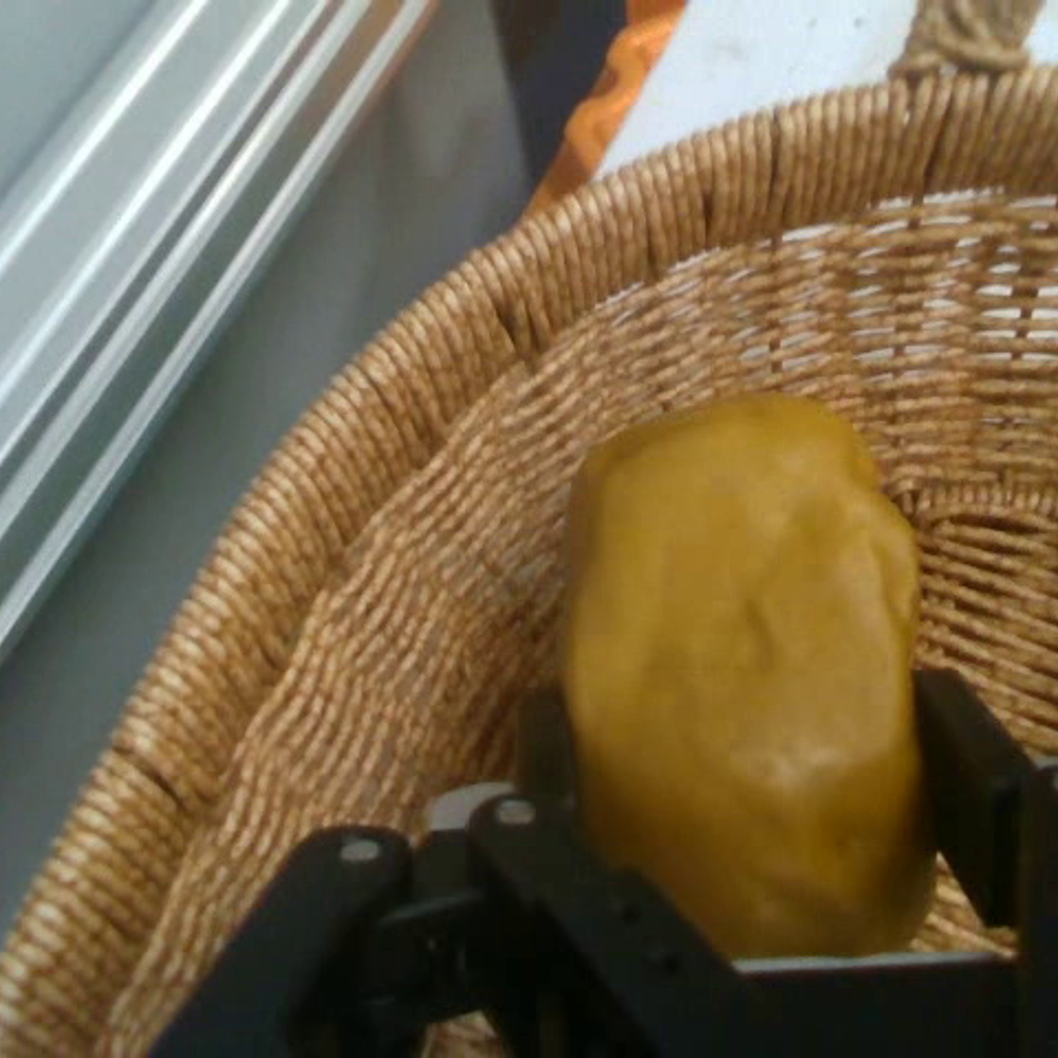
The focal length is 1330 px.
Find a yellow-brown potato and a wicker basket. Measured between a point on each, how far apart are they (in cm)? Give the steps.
Yellow-brown potato: at (743, 560), depth ≈ 17.3 cm
Wicker basket: at (957, 258), depth ≈ 24.5 cm
Offset in the image plane ≈ 7.4 cm
Depth offset = 24.5 - 17.3 = 7.2 cm
Straight-line distance = √(offset in the image plane² + depth offset²) = √(7.4² + 7.2²) = 10.3 cm
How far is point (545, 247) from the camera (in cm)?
22.1
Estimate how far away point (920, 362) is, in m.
0.26
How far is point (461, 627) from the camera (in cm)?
24.8
